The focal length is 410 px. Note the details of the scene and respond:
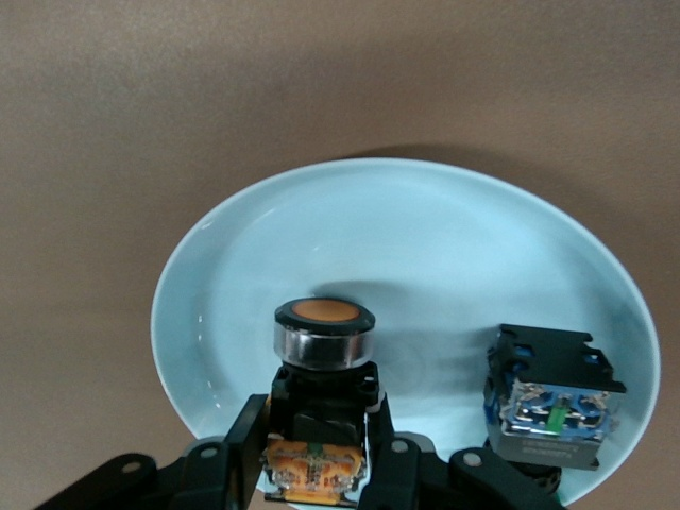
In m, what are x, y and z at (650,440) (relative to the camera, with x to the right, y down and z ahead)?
(0.129, 0.076, 0.171)

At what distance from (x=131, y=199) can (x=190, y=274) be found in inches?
1.44

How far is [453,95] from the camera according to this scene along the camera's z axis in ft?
0.39

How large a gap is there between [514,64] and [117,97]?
4.95 inches

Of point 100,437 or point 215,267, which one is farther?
point 100,437

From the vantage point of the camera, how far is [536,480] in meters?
0.15

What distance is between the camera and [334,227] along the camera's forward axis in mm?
145

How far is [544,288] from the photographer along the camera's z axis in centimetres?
14.1

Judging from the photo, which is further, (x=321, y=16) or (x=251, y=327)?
(x=251, y=327)

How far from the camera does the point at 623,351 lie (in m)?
0.14

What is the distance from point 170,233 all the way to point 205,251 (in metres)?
0.02

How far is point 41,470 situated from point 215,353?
193 millimetres

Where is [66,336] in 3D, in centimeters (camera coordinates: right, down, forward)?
(-13.6, 3.8, 20.1)

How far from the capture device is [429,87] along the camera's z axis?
120mm

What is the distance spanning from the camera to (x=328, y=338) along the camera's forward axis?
13.3cm

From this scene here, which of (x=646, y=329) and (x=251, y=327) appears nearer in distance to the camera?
(x=646, y=329)

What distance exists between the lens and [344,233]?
145 mm

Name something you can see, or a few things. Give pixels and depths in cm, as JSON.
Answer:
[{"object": "orange switch", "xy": [322, 351], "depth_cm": 13.4}, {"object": "blue switch", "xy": [553, 397], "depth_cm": 13.2}, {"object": "blue plate", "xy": [446, 244], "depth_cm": 14.1}]
